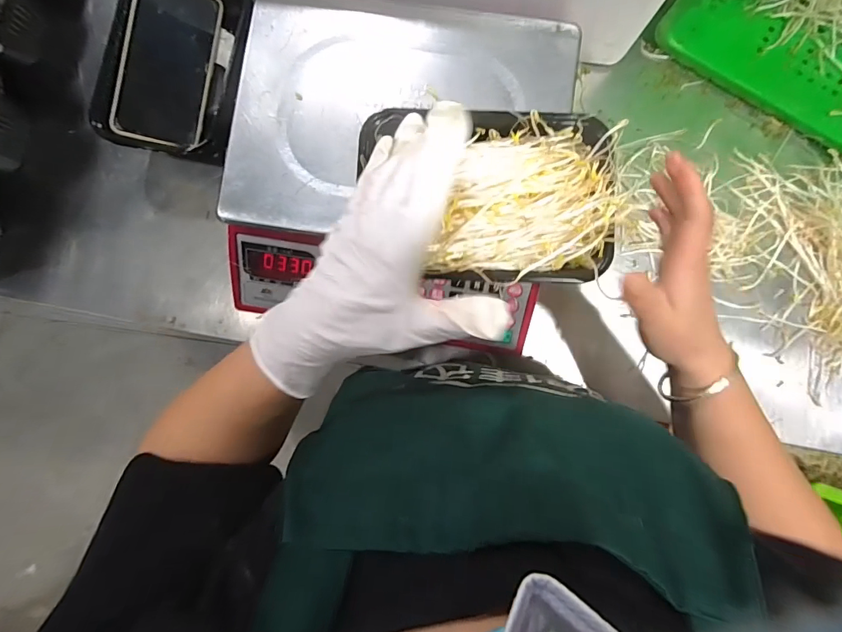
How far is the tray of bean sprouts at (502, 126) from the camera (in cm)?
29.7
